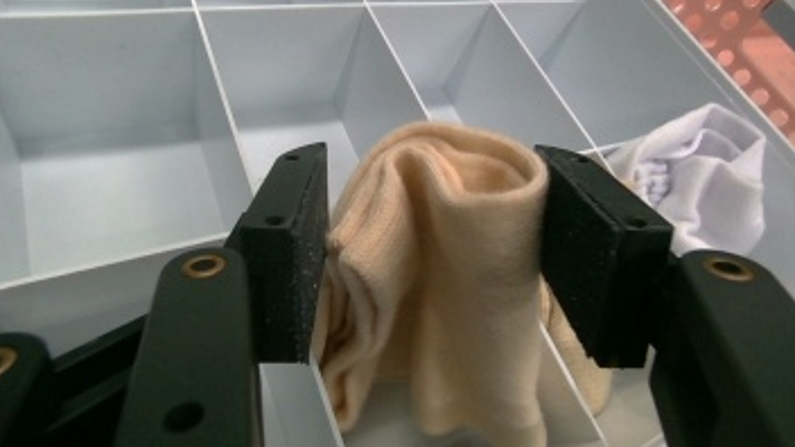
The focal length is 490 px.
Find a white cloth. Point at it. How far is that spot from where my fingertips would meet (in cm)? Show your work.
Where the fingertips would meet: pixel (423, 208), depth ≈ 11.4 cm
White cloth: pixel (696, 177), depth ≈ 17.4 cm
Ahead = object depth - fingertip depth = 17.4 - 11.4 = 6.0 cm
Right of the fingertips ≈ 10.3 cm
Down from the fingertips ≈ -0.7 cm
Total distance = sqrt(ahead^2 + right^2 + down^2) = sqrt(6.0^2 + 10.3^2 + (-0.7)^2) = 11.9 cm
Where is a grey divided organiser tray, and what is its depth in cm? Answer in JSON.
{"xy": [73, 75], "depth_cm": 15.8}
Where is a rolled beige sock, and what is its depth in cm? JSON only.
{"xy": [446, 278], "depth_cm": 9.9}
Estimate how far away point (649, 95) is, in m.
0.22
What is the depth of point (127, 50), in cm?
15.8
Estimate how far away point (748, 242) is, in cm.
17.6
